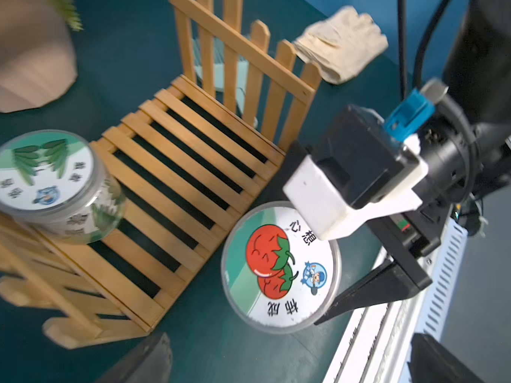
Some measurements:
To grasp the leaf jar, the jaws have to slide left.
Along the gripper's pointing direction, the leaf jar lies ahead of the fingertips by 13.9 cm.
